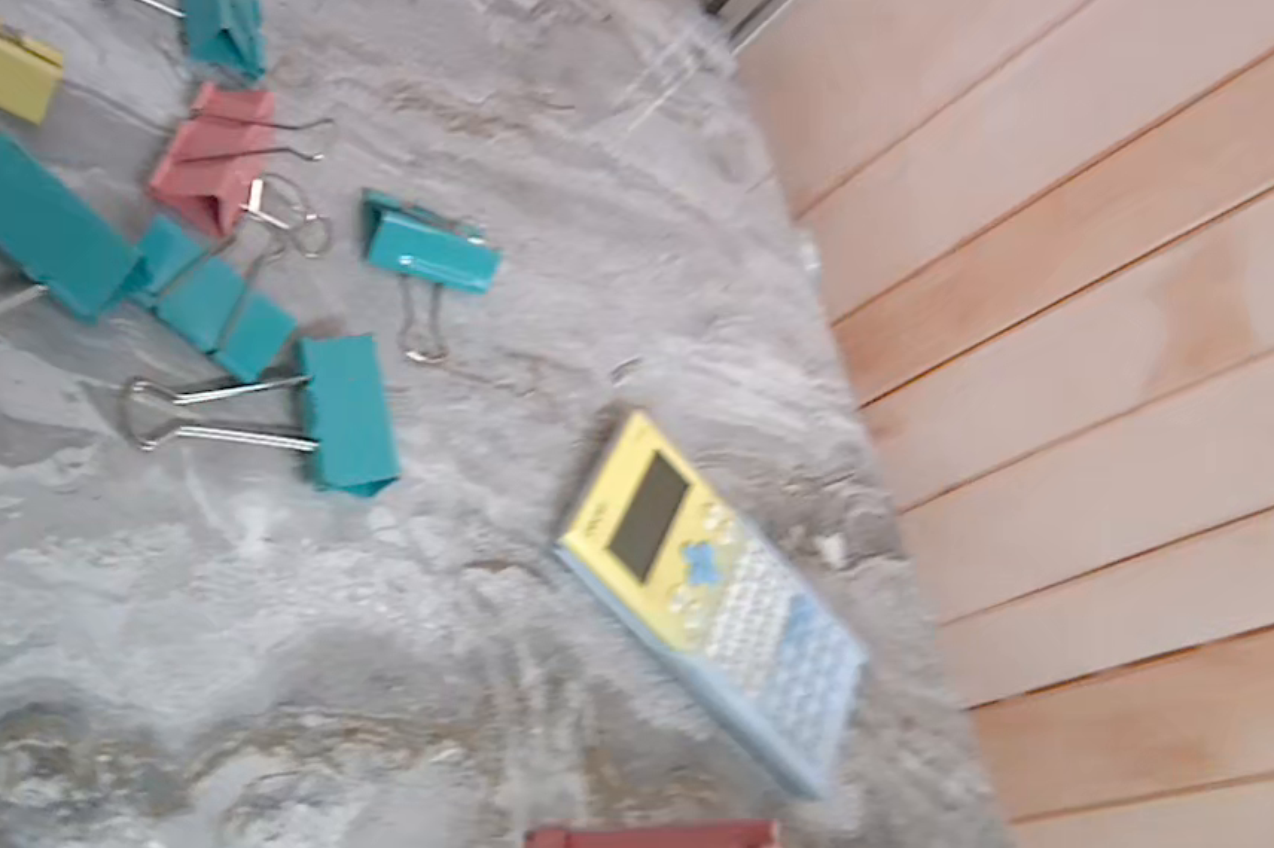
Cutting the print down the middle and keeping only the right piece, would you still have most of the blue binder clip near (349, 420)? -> no
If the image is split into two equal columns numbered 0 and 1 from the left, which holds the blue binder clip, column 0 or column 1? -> column 0
